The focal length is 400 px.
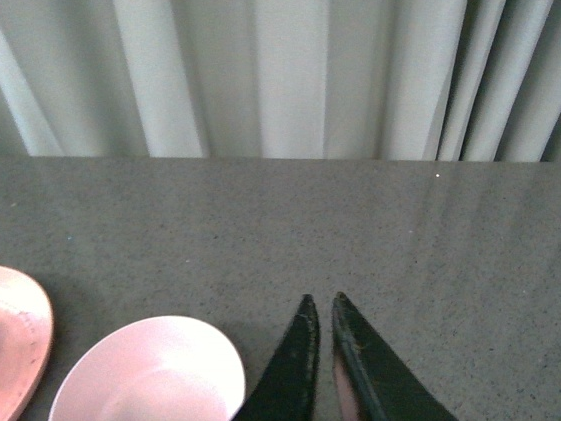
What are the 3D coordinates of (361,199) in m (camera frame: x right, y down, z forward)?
(0.107, -0.014, 0.521)

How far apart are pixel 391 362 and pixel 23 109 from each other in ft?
2.183

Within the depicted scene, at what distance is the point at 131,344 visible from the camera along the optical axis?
30.3 cm

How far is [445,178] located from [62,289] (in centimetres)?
49.6

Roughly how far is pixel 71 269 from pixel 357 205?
33.8 cm

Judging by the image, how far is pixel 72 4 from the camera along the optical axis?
0.515m

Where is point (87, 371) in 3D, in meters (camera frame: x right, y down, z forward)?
(-0.137, 0.114, 0.282)

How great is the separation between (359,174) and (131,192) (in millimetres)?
319

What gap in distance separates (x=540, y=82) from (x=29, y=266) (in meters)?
0.651

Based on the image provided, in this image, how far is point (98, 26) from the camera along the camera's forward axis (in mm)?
537

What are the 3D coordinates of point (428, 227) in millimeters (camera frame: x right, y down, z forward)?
(177, 20, 470)

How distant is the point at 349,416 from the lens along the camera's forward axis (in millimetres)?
77

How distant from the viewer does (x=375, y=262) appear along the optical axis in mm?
420

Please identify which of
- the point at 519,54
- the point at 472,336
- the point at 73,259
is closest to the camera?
the point at 472,336

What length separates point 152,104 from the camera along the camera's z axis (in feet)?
1.875

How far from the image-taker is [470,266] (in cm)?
41.3

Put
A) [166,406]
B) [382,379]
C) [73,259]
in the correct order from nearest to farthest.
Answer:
[382,379] → [166,406] → [73,259]

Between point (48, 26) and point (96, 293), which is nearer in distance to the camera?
point (96, 293)

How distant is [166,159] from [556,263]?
1.760ft

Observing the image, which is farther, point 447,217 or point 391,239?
point 447,217

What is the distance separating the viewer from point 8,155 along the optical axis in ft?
2.137

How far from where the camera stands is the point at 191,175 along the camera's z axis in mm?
583

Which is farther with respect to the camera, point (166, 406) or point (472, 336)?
point (472, 336)
